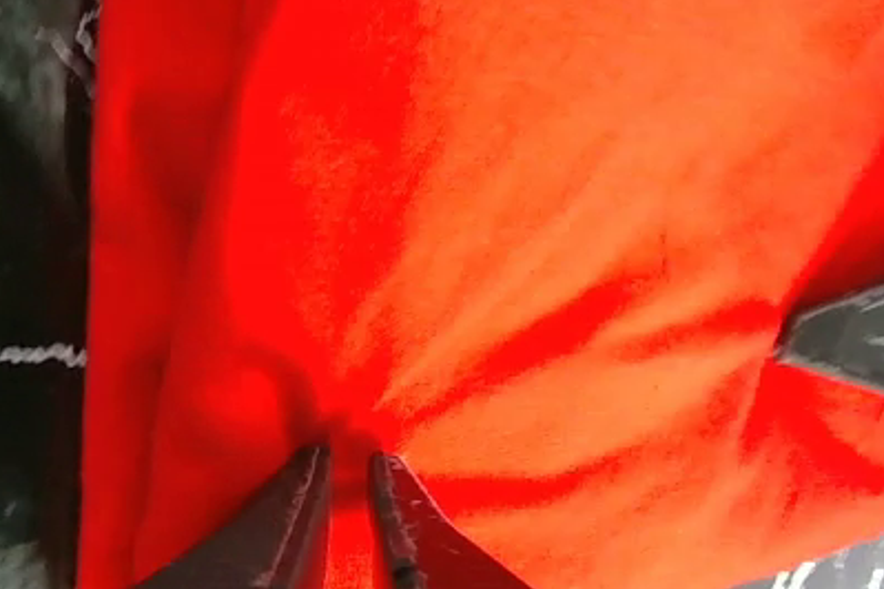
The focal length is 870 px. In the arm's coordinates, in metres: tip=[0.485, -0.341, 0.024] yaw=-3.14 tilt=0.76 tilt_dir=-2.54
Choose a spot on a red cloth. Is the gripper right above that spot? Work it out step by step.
Red cloth: at (497, 118)
Where the gripper would land: (340, 469)
Offset right in the picture ≈ 0.032 m
Offset up in the picture ≈ 0.057 m
Picture right, in the arm's axes = (cos(yaw), sin(yaw)) = (cos(-3.14), sin(-3.14)) = (-1.000, -0.002)
Picture up, in the arm's axes = (-sin(yaw), cos(yaw)) = (0.002, -1.000)
Move = offset right × picture right + offset up × picture up = 0.032 × (-1.000, -0.002) + 0.057 × (0.002, -1.000) = (-0.032, -0.057) m
Target = tip + move = (0.485, -0.341) + (-0.032, -0.057) = (0.453, -0.398) m
Length of the move = √((-0.032)² + (-0.057)²) = 0.065 m
Lined up (within 0.02 m)? 0.065 ≥ 0.02, so no
